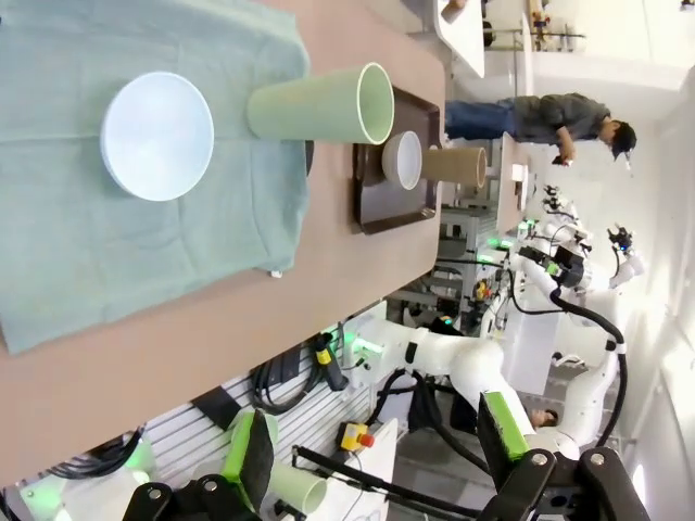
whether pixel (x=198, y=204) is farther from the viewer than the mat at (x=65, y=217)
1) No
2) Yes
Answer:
2) Yes
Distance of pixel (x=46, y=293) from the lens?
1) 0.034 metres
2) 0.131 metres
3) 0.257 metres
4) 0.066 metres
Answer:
3) 0.257 metres
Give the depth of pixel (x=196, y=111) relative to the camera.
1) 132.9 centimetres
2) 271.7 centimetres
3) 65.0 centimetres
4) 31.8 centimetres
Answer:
4) 31.8 centimetres
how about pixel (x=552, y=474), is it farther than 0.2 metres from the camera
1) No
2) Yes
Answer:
1) No
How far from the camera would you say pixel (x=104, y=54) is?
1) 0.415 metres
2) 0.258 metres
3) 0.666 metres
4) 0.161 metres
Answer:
2) 0.258 metres
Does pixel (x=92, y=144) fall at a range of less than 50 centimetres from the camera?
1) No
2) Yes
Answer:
2) Yes
